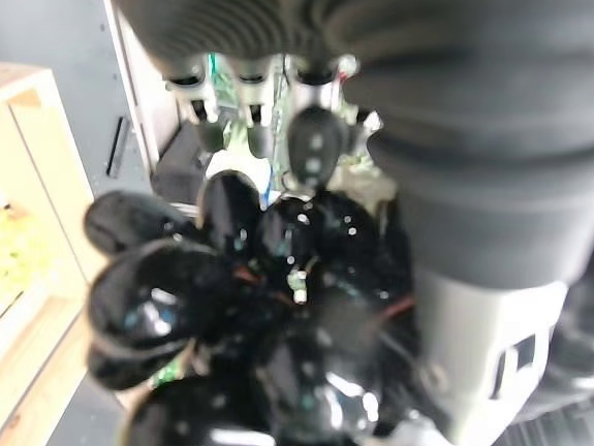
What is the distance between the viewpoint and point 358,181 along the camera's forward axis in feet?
0.44

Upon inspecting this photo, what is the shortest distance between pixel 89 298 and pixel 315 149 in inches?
3.68

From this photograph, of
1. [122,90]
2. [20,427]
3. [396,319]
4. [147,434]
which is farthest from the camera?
[122,90]

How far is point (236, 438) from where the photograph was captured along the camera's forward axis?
0.246ft

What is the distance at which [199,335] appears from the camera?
0.09 m

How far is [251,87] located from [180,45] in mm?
68

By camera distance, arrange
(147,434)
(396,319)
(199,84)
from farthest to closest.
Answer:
(199,84)
(396,319)
(147,434)

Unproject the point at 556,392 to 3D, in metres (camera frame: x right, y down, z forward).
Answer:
(0.097, 0.064, 0.118)

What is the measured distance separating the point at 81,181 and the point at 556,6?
1.475ft

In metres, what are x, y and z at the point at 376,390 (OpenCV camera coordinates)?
(0.022, 0.046, 0.087)

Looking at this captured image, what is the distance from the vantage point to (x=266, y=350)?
8.1cm

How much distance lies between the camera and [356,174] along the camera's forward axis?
13.7 centimetres

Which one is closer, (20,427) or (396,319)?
(396,319)

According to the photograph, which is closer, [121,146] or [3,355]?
[3,355]

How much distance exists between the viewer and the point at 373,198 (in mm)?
133

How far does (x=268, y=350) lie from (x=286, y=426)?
18mm

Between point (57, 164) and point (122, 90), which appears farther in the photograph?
point (122, 90)

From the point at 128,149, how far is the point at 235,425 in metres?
0.81

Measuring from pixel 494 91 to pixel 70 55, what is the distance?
2.199 ft

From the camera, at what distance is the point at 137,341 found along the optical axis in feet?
0.26

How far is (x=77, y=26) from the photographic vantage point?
543 millimetres

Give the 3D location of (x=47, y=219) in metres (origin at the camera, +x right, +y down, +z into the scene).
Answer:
(-0.312, -0.004, 0.408)

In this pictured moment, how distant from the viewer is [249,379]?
83 mm
